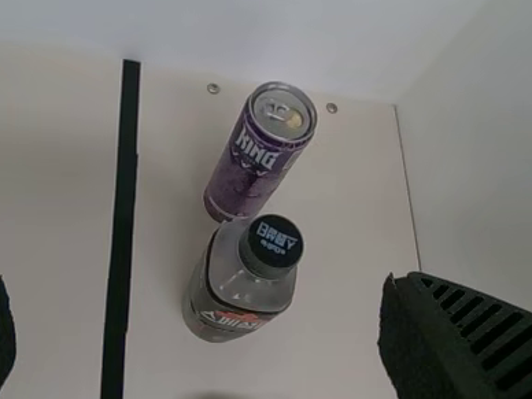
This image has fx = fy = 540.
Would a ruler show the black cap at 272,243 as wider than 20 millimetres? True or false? True
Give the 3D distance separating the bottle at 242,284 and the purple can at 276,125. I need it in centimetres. Straight line: 12.4 centimetres.
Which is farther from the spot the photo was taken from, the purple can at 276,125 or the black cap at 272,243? The purple can is the more distant one.
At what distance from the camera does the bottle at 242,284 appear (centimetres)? Close to 36.6 centimetres.
